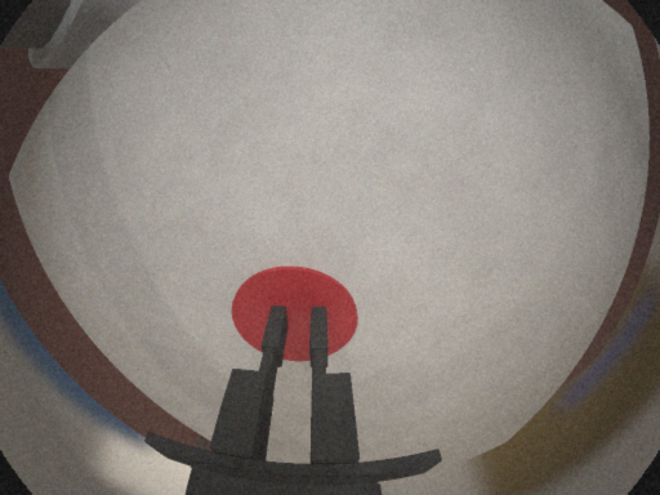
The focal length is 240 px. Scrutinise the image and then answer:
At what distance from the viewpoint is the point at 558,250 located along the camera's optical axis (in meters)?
0.15

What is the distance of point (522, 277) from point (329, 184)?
0.18 m

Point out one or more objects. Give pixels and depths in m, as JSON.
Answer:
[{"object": "coaster", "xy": [298, 304], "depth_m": 0.151}]

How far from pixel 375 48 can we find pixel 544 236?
7.31 inches

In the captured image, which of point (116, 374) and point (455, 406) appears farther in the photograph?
point (116, 374)

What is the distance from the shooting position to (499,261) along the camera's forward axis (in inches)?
5.88

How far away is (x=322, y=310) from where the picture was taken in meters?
0.15

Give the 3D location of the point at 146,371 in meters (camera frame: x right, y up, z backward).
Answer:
(-0.220, -0.149, -0.202)

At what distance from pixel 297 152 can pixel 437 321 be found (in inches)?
6.23

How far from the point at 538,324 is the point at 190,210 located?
348 millimetres

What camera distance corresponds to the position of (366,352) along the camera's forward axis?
7.19 inches

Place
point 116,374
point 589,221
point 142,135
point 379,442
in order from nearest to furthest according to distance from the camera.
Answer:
point 142,135, point 589,221, point 379,442, point 116,374

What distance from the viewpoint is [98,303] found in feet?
0.51

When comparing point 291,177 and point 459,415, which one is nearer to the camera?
point 291,177

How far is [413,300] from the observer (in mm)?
160

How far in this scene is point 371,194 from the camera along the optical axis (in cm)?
12.5

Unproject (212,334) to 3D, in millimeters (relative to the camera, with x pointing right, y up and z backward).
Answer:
(-94, -70, -168)

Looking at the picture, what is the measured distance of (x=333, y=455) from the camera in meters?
0.06
